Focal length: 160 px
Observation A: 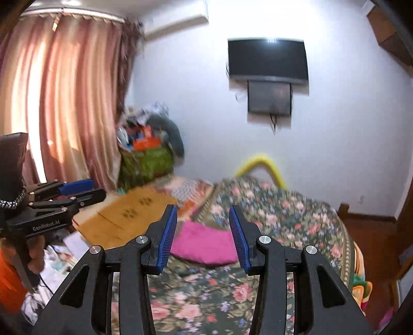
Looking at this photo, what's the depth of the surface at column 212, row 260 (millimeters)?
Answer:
446
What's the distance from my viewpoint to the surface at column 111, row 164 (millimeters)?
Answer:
1520
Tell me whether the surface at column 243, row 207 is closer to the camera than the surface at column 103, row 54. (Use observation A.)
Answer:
Yes.
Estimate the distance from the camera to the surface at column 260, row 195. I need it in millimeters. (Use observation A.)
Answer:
740
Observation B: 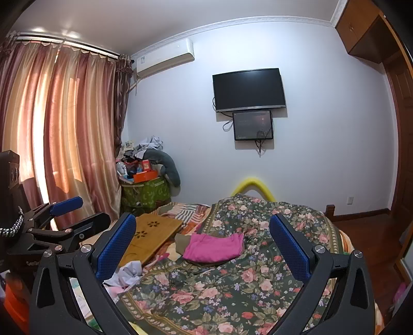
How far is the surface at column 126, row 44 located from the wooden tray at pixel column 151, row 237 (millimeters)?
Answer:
2403
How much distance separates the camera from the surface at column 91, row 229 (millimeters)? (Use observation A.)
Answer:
605
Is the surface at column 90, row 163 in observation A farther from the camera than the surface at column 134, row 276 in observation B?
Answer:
Yes.
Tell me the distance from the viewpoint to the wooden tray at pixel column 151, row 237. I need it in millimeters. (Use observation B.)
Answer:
797
